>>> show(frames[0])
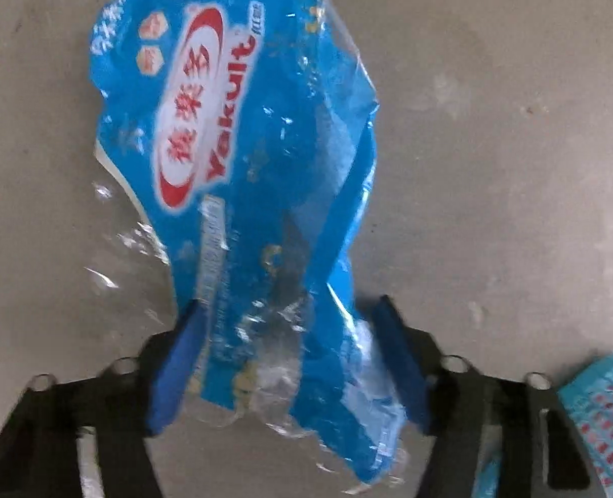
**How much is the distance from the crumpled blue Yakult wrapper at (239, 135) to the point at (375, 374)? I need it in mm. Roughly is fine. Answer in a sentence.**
The distance is about 85 mm.

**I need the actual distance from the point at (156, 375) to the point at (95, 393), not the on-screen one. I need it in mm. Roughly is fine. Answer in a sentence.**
I'd say 18 mm.

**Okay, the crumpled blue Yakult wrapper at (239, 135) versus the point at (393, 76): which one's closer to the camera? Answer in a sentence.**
I'd say the crumpled blue Yakult wrapper at (239, 135).

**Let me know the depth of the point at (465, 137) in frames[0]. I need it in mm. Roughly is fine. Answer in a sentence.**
The depth is 108 mm.

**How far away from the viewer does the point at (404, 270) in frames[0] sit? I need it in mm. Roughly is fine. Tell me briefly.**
About 118 mm.

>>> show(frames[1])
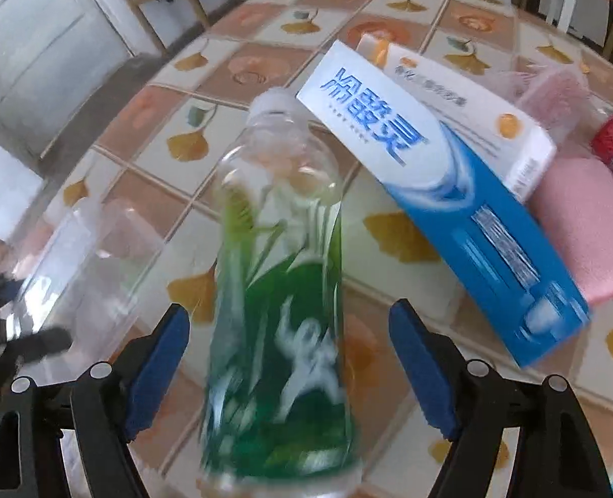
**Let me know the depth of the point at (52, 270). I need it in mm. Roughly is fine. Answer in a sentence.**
I'd say 208 mm.

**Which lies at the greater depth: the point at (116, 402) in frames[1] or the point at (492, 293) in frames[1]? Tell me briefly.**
Looks like the point at (492, 293) in frames[1].

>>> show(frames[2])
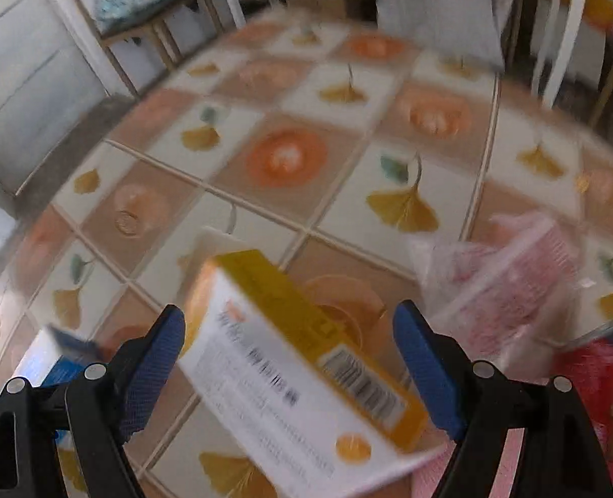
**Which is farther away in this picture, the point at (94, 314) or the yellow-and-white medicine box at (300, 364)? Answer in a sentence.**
The point at (94, 314) sits farther back.

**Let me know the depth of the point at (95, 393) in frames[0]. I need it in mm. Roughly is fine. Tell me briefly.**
59 mm, roughly.

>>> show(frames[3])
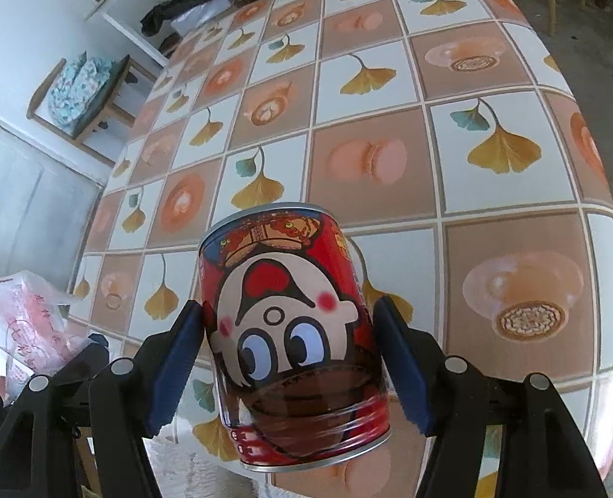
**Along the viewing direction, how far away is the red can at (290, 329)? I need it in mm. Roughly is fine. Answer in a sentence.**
That's 90 mm.

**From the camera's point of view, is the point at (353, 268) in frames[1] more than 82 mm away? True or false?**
true

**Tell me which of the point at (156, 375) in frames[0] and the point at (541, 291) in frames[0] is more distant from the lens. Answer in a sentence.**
The point at (541, 291) in frames[0] is farther.

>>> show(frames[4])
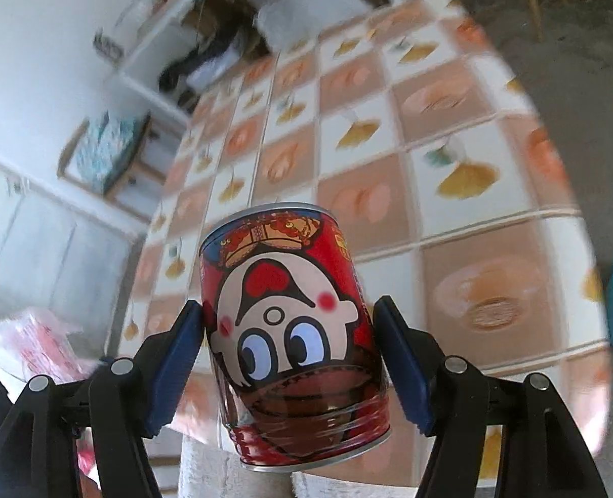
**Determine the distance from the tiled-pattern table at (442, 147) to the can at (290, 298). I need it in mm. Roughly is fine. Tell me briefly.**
217 mm or so.

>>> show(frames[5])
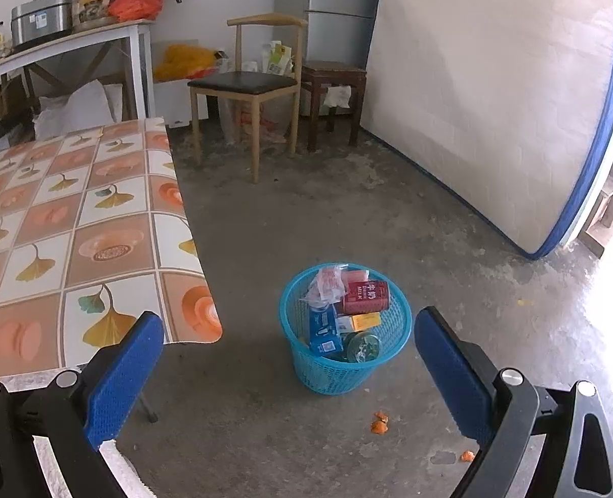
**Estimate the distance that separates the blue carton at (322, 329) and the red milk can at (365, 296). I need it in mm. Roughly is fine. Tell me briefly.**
About 124 mm.

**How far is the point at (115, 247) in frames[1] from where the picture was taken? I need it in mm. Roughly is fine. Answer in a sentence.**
Its depth is about 222 mm.

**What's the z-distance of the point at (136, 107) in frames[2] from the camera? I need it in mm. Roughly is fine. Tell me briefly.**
Estimated at 317 mm.

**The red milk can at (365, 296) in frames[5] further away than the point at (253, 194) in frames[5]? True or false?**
false

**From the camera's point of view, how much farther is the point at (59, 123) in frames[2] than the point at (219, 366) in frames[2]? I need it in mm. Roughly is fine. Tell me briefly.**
Estimated 1017 mm.

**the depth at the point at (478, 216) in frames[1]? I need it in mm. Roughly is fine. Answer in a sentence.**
The camera is 122 mm from the point at (478, 216) in frames[1].

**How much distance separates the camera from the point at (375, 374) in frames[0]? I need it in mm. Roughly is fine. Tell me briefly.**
Estimated at 94 mm.

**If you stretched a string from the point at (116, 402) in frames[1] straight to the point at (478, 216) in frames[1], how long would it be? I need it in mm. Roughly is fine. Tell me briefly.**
Around 148 mm.

